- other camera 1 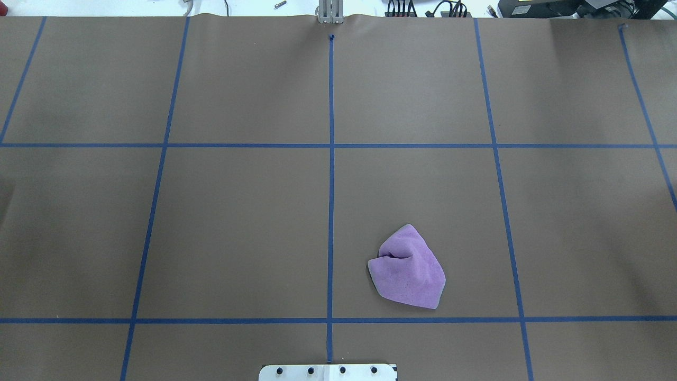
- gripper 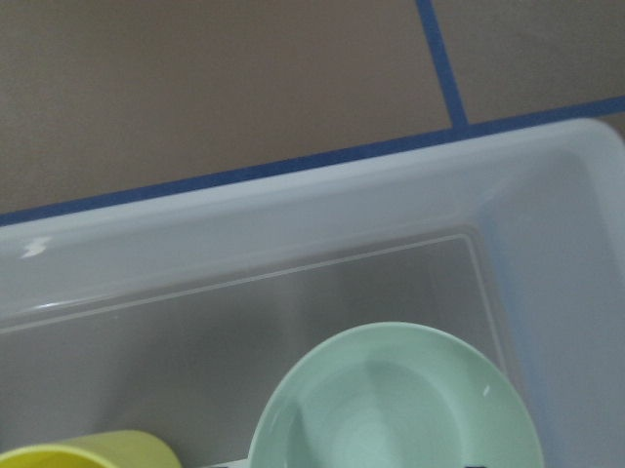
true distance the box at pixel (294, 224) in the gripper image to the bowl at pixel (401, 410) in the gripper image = 0.11 m
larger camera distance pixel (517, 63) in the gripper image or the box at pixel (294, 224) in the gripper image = pixel (517, 63) in the gripper image
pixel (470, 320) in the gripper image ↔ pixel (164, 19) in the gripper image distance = 0.25 m
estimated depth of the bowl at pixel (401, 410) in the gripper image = 0.23 m
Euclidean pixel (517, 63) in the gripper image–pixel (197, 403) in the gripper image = 0.28 m
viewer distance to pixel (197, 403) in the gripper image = 0.23 m
